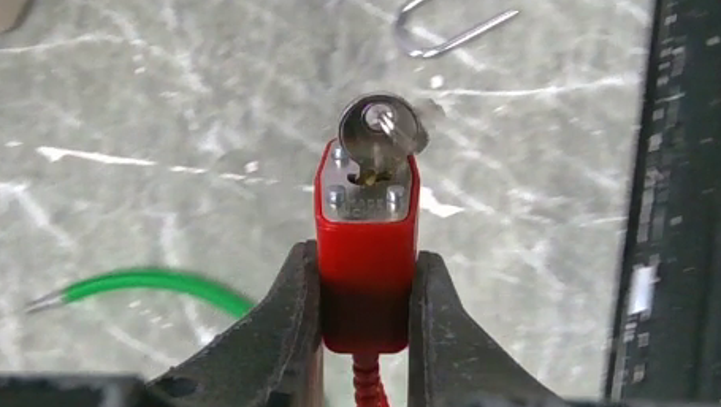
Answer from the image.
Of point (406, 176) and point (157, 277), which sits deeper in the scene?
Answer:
point (157, 277)
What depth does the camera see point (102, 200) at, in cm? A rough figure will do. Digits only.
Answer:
52
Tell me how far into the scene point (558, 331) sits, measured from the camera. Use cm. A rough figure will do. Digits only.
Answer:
42
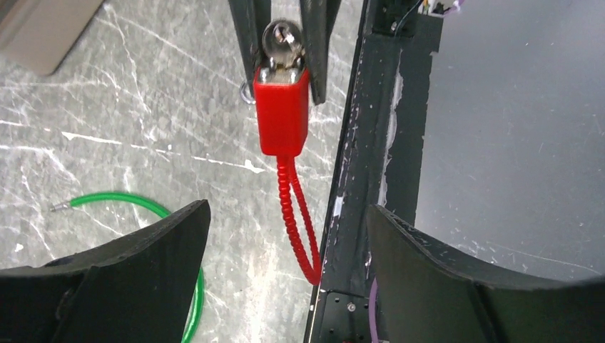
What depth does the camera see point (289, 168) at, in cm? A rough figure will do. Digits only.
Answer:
13
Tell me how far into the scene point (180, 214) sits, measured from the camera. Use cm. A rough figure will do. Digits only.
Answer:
12
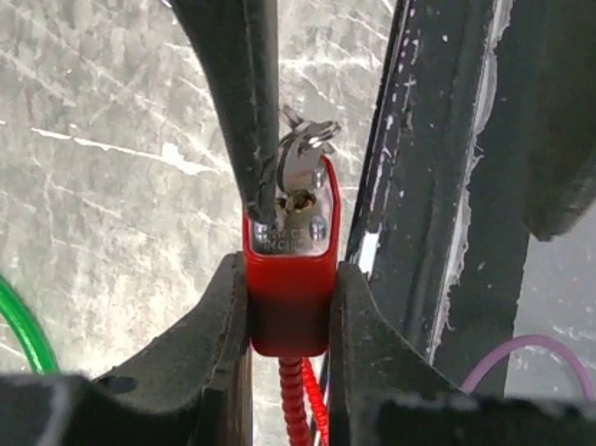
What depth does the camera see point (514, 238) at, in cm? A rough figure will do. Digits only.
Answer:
43
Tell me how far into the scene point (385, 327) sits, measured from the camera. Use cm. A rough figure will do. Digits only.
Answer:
10
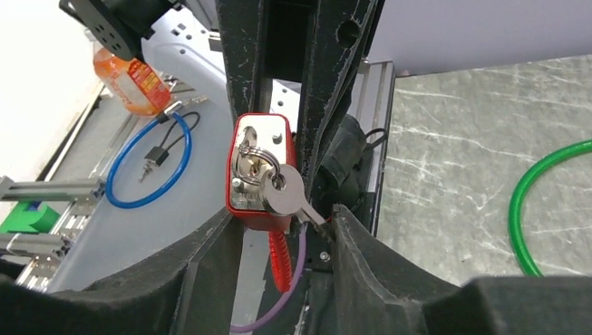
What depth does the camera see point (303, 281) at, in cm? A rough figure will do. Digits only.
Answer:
47
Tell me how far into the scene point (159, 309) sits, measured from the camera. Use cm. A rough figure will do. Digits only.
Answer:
6
